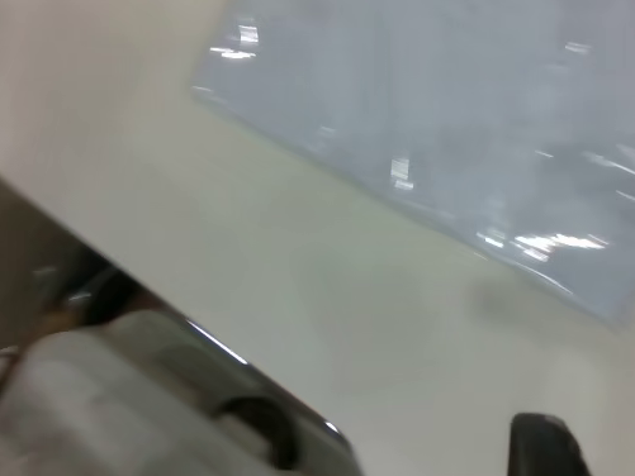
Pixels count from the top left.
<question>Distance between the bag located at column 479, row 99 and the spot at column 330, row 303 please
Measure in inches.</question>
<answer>6.3 inches</answer>
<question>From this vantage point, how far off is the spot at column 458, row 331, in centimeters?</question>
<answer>48.0 centimeters</answer>
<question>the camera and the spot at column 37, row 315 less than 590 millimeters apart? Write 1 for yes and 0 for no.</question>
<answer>0</answer>
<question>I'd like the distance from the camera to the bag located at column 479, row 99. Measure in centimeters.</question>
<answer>46.1 centimeters</answer>
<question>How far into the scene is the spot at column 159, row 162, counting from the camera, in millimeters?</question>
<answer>528 millimeters</answer>
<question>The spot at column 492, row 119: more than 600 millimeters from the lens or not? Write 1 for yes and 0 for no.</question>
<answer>0</answer>
